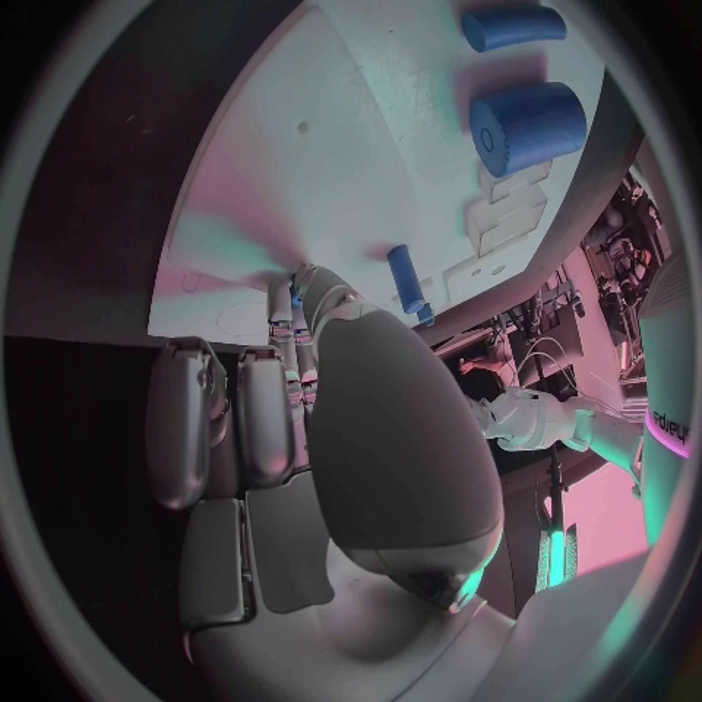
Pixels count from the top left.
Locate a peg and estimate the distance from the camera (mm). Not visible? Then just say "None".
(407, 277), 124 millimeters

